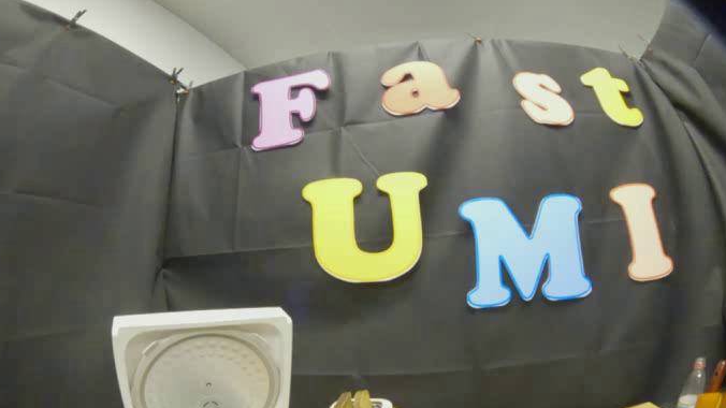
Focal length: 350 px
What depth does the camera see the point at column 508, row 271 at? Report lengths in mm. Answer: 831
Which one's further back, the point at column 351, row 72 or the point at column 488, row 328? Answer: point at column 351, row 72
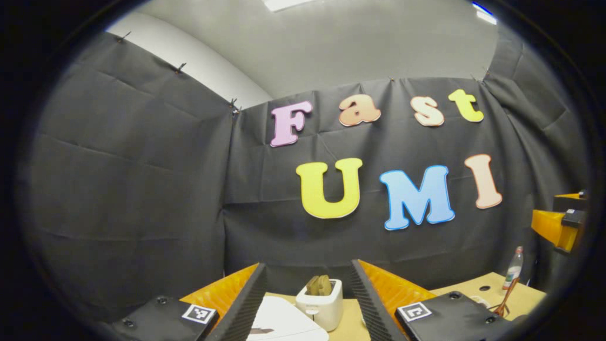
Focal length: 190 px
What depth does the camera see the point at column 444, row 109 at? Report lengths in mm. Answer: 810
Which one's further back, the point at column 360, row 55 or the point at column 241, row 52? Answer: point at column 241, row 52
